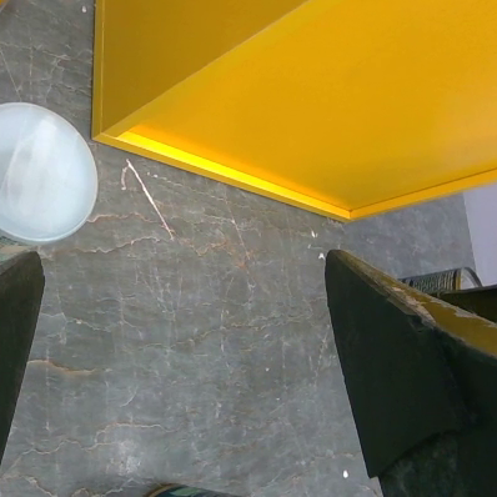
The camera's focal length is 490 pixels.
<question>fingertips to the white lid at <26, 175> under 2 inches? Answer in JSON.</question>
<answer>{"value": false}</answer>
